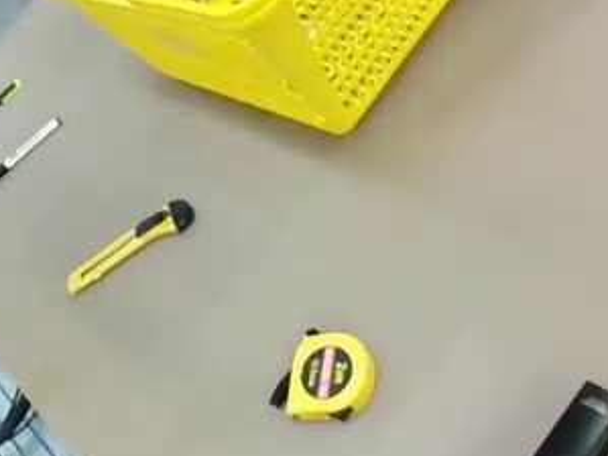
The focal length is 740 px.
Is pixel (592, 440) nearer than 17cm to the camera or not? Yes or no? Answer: No
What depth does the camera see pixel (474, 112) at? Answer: 58.9cm
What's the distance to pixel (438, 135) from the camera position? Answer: 59.4cm
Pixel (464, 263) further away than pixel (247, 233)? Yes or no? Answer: No
